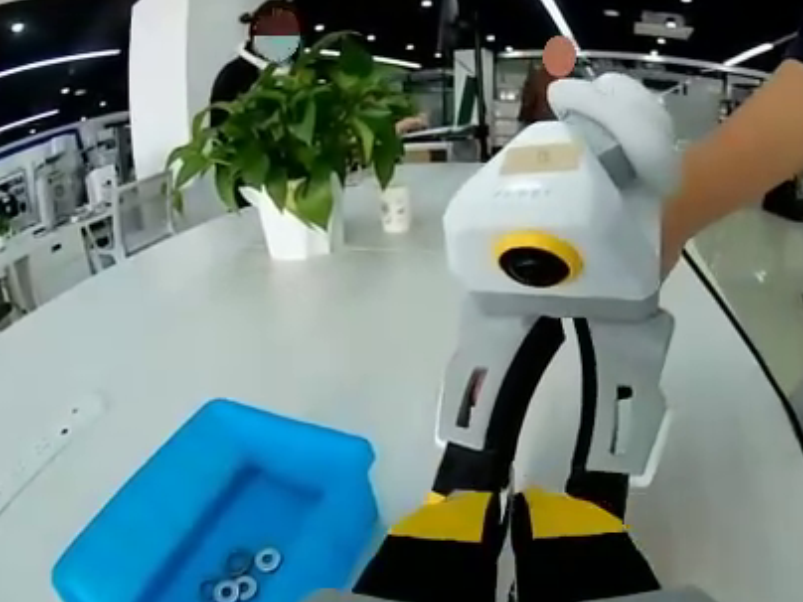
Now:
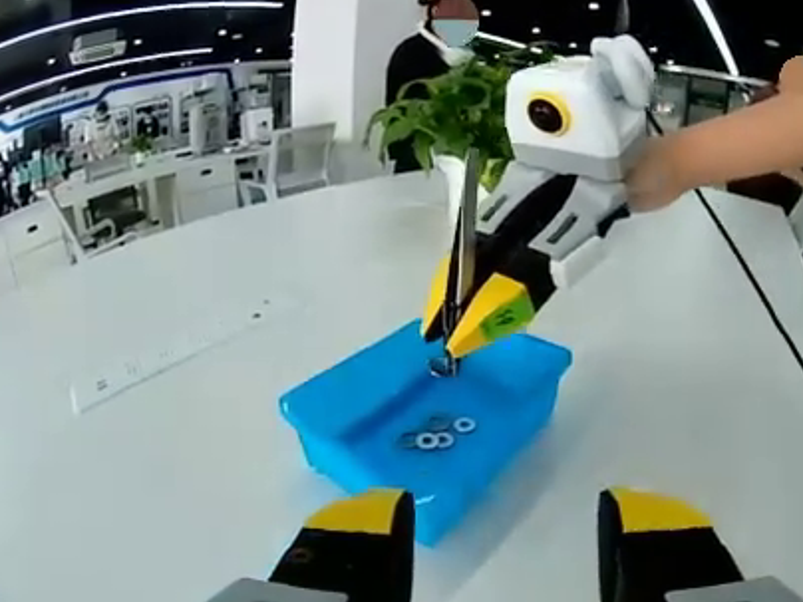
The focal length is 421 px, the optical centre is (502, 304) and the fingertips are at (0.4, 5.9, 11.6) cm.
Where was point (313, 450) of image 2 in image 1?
out of view
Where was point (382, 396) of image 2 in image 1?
[174, 533]
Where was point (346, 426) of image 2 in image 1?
[137, 591]
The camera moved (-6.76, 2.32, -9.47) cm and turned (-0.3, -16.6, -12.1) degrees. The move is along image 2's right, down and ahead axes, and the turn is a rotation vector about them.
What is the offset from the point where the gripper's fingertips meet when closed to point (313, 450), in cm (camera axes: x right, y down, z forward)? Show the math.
In image 1: out of view, so can't triangulate
Estimated depth ≈ 21.4 cm
Right of the camera ≈ -10.9 cm
Down from the camera ≈ 8.4 cm
From the fingertips = (right, down, depth) − fingertips = (-10.9, 8.4, 21.4) − (0.4, 5.9, 11.6) = (-11.3, 2.5, 9.8) cm
Between the fingers? no
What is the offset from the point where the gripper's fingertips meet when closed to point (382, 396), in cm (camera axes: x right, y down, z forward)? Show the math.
In image 1: (174, 533)
Lens distortion: too large to triangulate
Estimated depth ≈ 30.0 cm
Right of the camera ≈ -9.0 cm
Down from the camera ≈ 6.8 cm
From the fingertips = (right, down, depth) − fingertips = (-9.0, 6.8, 30.0) − (0.4, 5.9, 11.6) = (-9.4, 0.9, 18.4) cm
Between the fingers? no
